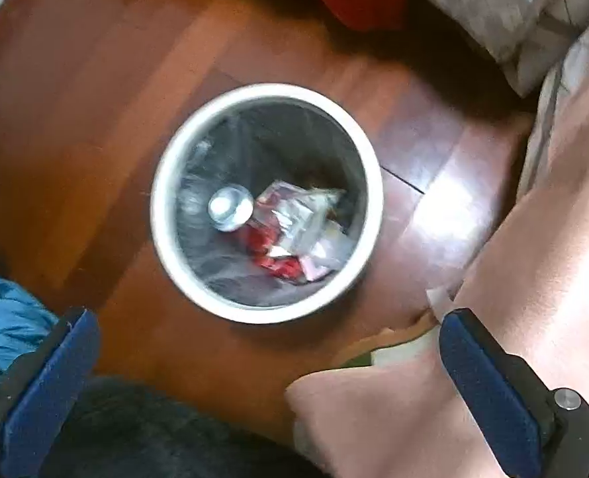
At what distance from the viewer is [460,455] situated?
0.183m

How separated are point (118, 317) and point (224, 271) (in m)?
0.373

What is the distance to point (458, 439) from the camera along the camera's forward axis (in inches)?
7.32

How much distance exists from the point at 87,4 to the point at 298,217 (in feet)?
3.078

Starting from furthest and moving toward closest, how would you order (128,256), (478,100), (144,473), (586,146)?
1. (128,256)
2. (478,100)
3. (144,473)
4. (586,146)

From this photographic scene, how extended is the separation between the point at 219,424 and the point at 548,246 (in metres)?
0.325

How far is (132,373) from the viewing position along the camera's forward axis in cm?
71.7

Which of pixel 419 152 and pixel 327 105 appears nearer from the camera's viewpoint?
pixel 327 105

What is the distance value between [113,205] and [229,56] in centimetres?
38.5

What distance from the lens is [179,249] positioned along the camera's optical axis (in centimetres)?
43.8

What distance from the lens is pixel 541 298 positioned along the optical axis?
0.621 ft

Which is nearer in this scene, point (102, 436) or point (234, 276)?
point (102, 436)

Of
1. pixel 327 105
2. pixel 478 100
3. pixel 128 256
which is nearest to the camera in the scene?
pixel 327 105

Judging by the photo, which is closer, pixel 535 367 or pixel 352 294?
pixel 535 367

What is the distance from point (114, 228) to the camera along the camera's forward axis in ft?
2.515

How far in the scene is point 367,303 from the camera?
24.72 inches

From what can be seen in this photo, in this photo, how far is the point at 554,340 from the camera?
17.7 cm

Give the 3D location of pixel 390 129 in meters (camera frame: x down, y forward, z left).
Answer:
(-0.178, 0.650, -0.161)

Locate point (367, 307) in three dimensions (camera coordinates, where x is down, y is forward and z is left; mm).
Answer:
(107, 627, -114)

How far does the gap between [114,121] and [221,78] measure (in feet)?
0.869

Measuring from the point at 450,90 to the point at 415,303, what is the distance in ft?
1.177

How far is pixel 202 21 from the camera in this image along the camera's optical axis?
2.565 ft

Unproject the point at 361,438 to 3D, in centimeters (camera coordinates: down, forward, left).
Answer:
(13.0, 24.1, -4.5)
